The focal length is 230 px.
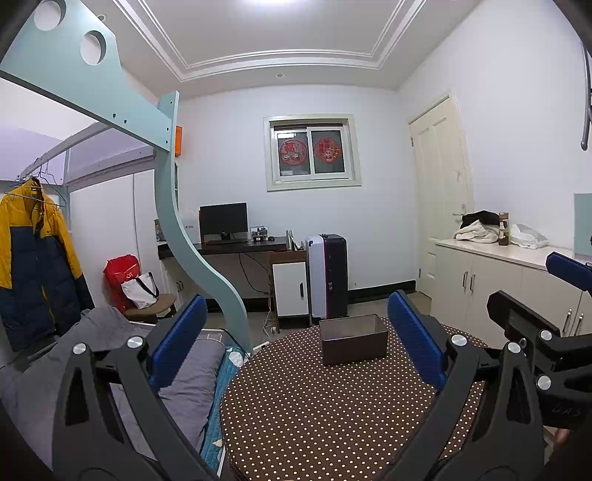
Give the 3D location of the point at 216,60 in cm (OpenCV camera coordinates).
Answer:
(-82.9, -172.6, 177.2)

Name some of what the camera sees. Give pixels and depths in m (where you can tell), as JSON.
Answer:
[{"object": "round table", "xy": [314, 414], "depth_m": 0.279}, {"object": "desk", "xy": [237, 245], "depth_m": 2.027}, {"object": "suitcase", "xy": [329, 275], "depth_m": 1.916}, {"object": "dark brown open box", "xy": [354, 339], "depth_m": 0.416}, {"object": "grey quilt", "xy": [106, 327]}]

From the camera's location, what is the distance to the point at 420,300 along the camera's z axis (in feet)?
7.123

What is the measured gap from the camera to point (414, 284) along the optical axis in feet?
8.207

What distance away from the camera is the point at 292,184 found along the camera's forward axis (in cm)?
240.9

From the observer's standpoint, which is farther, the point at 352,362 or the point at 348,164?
the point at 348,164

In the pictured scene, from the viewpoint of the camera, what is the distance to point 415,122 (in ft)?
7.117

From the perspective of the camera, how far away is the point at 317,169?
2498 millimetres

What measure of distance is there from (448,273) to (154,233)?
7.752ft

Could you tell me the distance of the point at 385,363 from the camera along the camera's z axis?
1.288 feet

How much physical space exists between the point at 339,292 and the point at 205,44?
8.605 ft

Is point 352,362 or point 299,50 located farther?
point 299,50

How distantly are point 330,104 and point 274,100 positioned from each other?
659mm

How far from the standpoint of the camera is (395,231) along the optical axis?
2.473 metres

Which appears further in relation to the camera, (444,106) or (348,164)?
(348,164)

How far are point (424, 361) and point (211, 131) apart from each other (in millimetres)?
2739

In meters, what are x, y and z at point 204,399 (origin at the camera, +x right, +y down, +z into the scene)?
(-0.288, 0.526, 0.521)

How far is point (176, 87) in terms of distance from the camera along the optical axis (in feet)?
6.330
